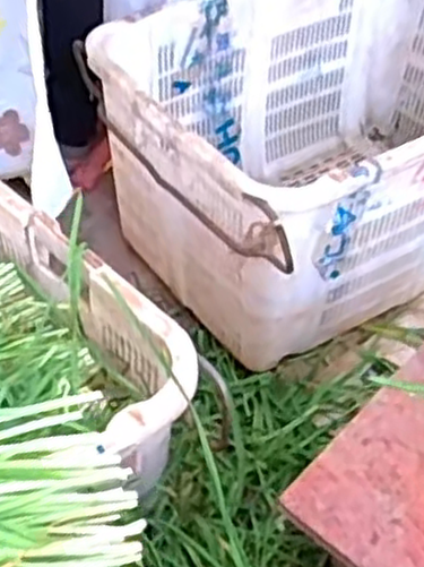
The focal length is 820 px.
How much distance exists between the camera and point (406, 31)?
163.4cm

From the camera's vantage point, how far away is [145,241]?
1.33 metres

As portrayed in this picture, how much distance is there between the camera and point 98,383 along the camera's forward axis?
843mm

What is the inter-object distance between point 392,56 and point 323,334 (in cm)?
68.3

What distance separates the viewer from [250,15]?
4.594 feet

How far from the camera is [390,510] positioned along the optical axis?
655mm

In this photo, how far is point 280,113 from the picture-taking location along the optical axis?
1594mm

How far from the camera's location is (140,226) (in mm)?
1341

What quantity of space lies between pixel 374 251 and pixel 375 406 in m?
0.50

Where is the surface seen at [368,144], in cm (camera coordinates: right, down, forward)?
(31.2, -27.5, 173.1)

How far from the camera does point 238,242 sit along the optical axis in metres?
1.05

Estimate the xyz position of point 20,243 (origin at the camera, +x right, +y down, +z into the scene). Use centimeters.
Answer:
(-21.6, -4.3, 92.2)

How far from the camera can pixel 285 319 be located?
1.13 metres

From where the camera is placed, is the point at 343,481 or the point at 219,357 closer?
the point at 343,481

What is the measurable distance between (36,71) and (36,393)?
1.603 ft

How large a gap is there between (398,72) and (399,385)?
1.08m

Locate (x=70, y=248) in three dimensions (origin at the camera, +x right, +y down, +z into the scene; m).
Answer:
(-0.148, -0.035, 0.856)

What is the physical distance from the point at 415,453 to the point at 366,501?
0.222ft

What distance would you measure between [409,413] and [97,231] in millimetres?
862
